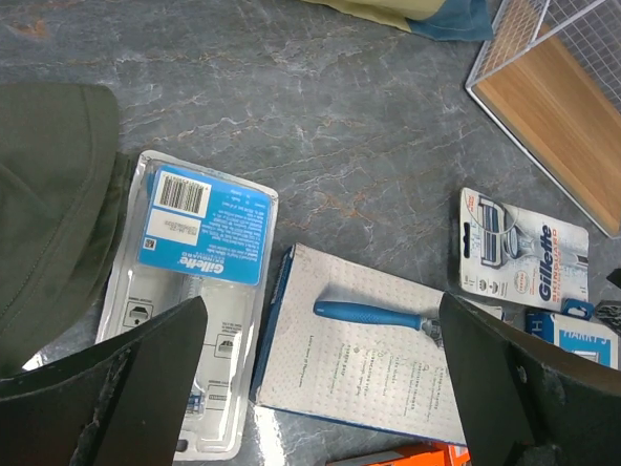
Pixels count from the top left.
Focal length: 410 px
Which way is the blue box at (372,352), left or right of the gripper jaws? right
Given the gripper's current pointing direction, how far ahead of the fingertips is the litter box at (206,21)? This photo doesn't show any litter box.
